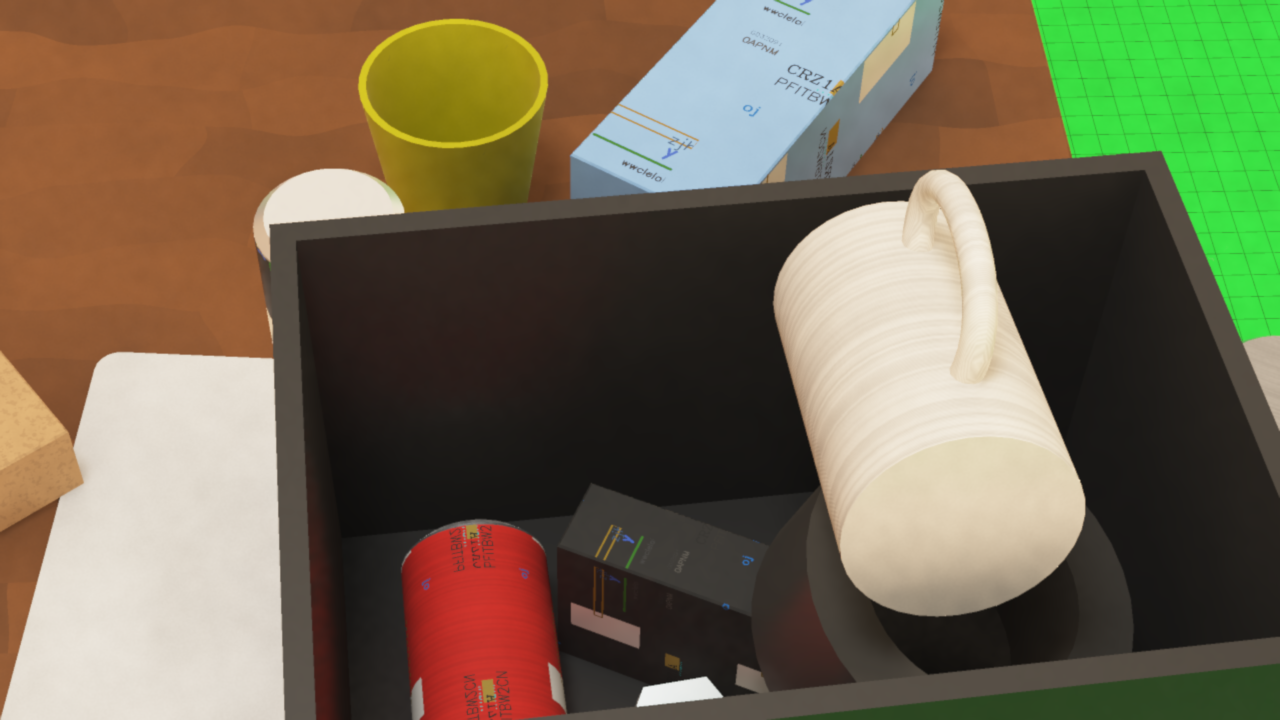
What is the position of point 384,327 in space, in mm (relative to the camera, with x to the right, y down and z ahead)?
(-87, -11, 705)

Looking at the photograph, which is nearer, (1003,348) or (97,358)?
(1003,348)

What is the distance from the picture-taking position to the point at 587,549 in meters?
0.711

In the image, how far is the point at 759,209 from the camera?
686mm

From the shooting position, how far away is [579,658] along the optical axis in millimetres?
764

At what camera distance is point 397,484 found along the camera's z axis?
774 millimetres

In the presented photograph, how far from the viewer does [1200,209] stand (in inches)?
78.69

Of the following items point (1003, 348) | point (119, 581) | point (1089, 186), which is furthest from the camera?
point (119, 581)

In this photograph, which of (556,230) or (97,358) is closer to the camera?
(556,230)

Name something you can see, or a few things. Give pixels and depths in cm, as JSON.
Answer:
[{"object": "mug", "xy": [924, 407], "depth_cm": 58.7}, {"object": "cup", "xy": [455, 104], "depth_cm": 89.7}]

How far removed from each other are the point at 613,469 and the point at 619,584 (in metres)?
0.079

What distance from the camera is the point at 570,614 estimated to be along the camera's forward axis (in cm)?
74.2

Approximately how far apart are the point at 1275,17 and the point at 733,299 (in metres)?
1.631

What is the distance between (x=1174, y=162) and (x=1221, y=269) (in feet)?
0.470

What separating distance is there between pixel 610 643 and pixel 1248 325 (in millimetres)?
1298

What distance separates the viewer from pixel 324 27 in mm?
989

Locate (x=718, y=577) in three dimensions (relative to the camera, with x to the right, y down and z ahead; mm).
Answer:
(27, 74, 705)

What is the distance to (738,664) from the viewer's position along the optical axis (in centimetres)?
72.2
